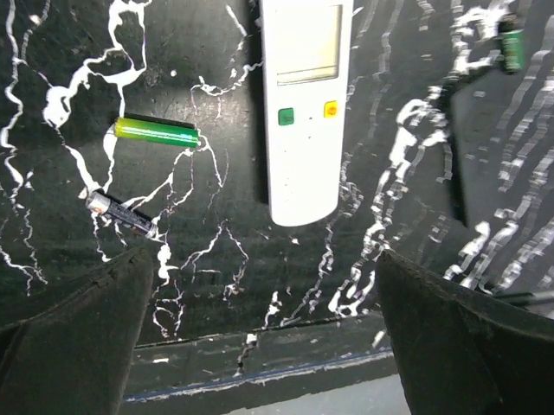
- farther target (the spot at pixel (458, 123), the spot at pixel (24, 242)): spot at pixel (458, 123)
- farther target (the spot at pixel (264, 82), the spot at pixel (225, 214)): spot at pixel (225, 214)
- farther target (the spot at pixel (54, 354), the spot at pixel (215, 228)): spot at pixel (215, 228)
